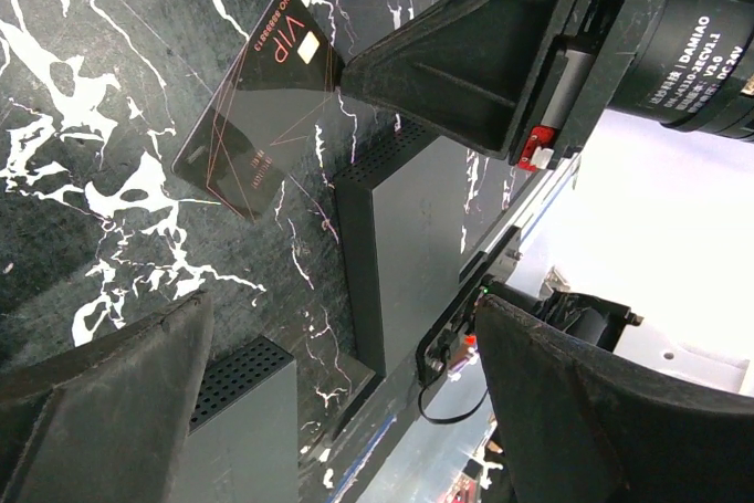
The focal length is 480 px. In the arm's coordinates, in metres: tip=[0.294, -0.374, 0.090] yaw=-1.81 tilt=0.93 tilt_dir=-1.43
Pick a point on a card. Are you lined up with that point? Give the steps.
Card: at (245, 144)
Where the gripper would land if it went straight down: (195, 227)
Gap right in the image ≈ 0.029 m
Gap up in the image ≈ 0.026 m
Image right, in the arm's axes = (cos(yaw), sin(yaw)) = (cos(-1.81), sin(-1.81)) = (-0.237, -0.972)
Image up, in the arm's axes = (-sin(yaw), cos(yaw)) = (0.972, -0.237)
Move = gap right × image right + gap up × image up = 0.029 × (-0.237, -0.972) + 0.026 × (0.972, -0.237) = (0.018, -0.034) m
Target = tip + move = (0.294, -0.374) + (0.018, -0.034) = (0.312, -0.408) m
Distance to move = √(0.018² + (-0.034)²) = 0.038 m
Lined up (within 0.02 m)? 0.038 ≥ 0.02, so no
